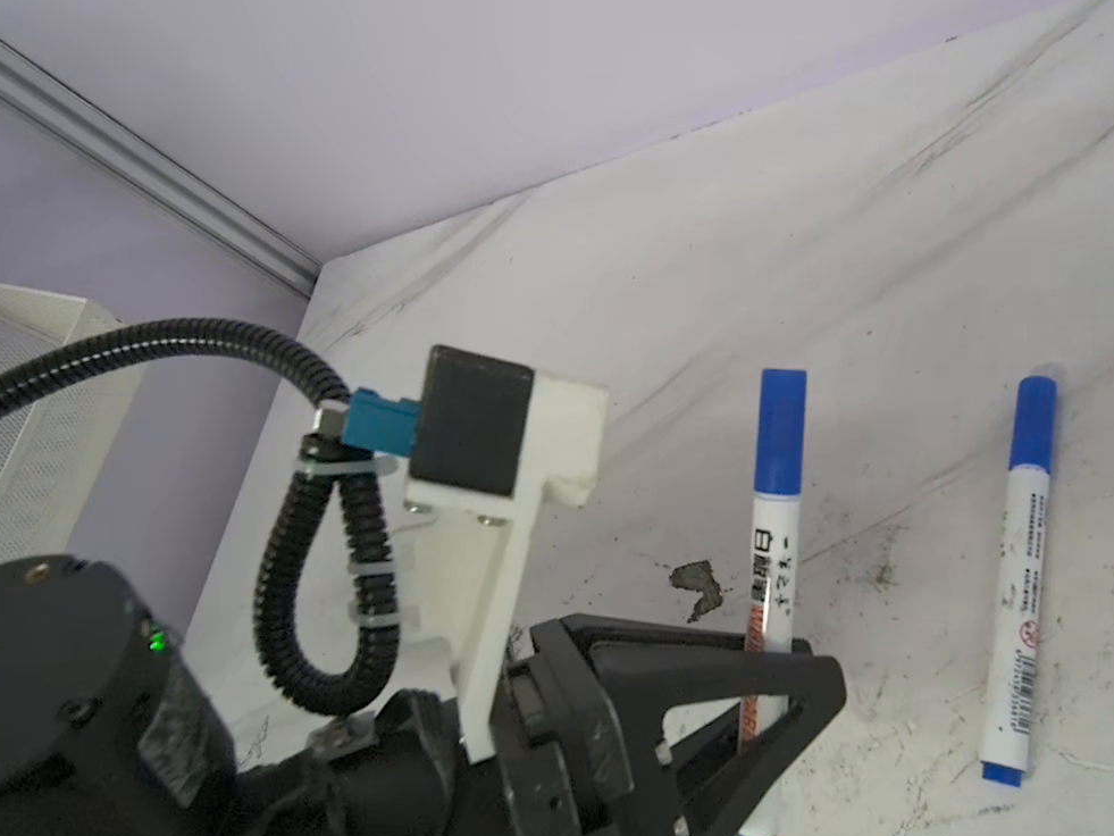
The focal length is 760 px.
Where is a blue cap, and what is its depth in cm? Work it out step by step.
Pixel: (784, 394)
Opposite edges: (777, 495), (783, 370)
Apparent size = sqrt((783 - 777)^2 + (495 - 370)^2) = 125 px
Physical size ≈ 3.3 cm
Distance from the camera = focal length * physical size / apparent size = 760 * 3.3 / 125 = 20.1 cm
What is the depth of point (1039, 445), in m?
0.28
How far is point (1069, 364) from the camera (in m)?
0.29
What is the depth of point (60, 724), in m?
0.12
